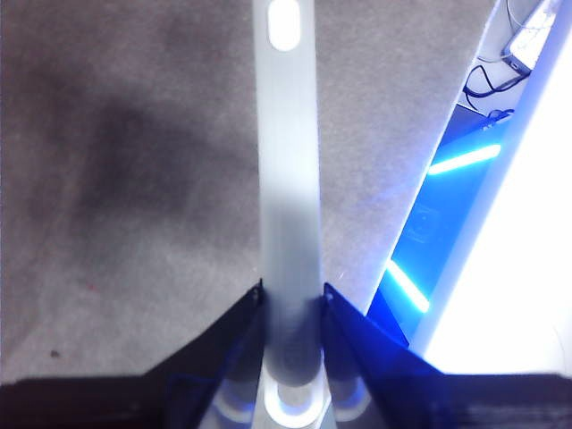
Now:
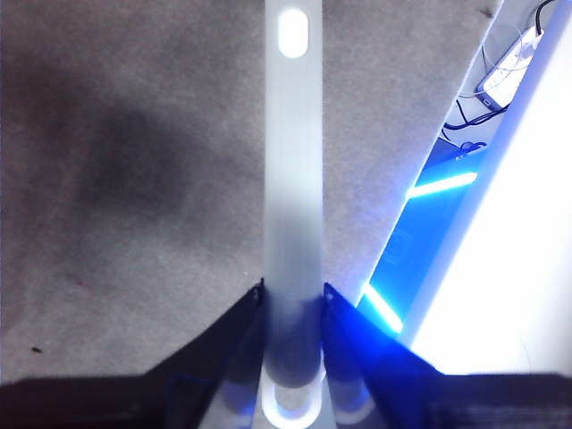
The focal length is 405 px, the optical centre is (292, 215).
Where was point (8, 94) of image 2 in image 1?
[3, 103]
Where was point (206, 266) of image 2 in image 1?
[214, 265]
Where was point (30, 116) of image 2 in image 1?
[27, 124]
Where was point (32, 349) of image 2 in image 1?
[51, 353]
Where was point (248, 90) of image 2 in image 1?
[243, 79]
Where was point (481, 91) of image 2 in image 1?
[508, 54]
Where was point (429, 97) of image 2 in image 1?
[440, 70]
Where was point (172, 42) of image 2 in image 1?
[161, 34]
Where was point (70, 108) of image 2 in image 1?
[65, 113]
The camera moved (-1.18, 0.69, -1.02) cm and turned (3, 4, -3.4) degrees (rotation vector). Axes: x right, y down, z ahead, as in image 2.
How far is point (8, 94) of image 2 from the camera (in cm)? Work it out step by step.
Same point in image 1: (3, 103)
Lens distortion: small
Without the rotation = (3, 103) rotated by (-3, -4, 3.4) degrees = (-30, 102)
Disparity in x = -30 - 8 = -38 px
Pixels from centre = -30 - 292 = -322 px
Depth = (focal length · move right - pixels from centre · move ahead) / disparity = (405 · (-1.18) - (-322) · (-1.02)) / (-38) = (-477.9 - 328.44) / (-38) = -806.34 / (-38) = 21.2 cm
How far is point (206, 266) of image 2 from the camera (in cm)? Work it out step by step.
Same point in image 1: (214, 265)
Lens distortion: small
Without the rotation = (214, 265) rotated by (-3, -4, 3.4) degrees = (180, 282)
Disparity in x = 180 - 206 = -26 px
Pixels from centre = 180 - 292 = -112 px
Depth = (focal length · move right - pixels from centre · move ahead) / disparity = (405 · (-1.18) - (-112) · (-1.02)) / (-26) = (-477.9 - 114.24) / (-26) = -592.14 / (-26) = 22.8 cm
